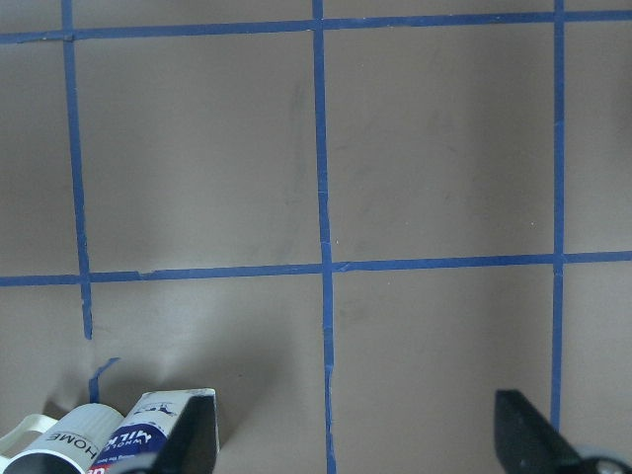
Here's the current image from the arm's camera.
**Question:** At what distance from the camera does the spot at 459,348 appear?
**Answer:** 18.7 inches.

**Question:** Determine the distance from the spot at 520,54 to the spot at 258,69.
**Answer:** 10.1 inches.

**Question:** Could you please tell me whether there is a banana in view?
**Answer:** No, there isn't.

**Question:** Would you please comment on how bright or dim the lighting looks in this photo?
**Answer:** The lighting is rather dim and muted, with soft shadows on the surface.

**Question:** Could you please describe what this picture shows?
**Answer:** A greyish surface marked with a grid of blue tape, with a white mug and a blue-and-white printed package at the lower left and dark gripper fingers at the bottom edge.

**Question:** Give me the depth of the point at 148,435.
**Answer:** 15.1 inches.

